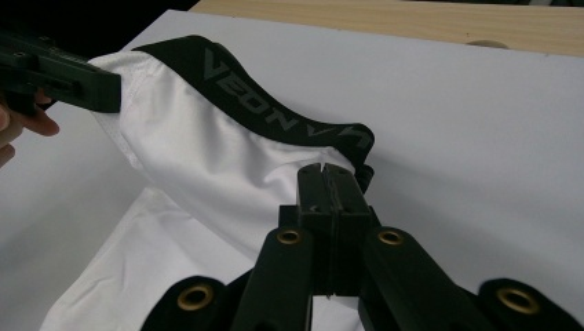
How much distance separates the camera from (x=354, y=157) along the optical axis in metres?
0.143

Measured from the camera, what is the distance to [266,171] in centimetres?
12.9

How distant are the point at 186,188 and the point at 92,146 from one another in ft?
1.037

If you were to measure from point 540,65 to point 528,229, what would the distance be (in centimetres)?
14.3

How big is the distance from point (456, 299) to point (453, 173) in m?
0.172

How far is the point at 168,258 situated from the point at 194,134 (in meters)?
0.136

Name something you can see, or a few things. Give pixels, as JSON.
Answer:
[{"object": "band", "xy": [276, 115]}]

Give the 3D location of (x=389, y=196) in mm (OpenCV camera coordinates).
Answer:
(67, 22, 207)

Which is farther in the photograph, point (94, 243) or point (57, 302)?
point (94, 243)

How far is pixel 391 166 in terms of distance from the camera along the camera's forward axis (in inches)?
8.68

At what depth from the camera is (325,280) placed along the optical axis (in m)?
0.077

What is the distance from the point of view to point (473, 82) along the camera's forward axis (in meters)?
0.242

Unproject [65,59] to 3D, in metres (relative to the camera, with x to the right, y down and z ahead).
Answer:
(-0.125, -0.058, 0.165)

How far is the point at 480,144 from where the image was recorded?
208 millimetres

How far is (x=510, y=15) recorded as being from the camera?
0.305 meters

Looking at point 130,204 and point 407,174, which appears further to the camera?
point 130,204

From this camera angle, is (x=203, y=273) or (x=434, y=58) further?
(x=434, y=58)

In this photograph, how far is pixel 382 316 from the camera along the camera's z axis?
61mm
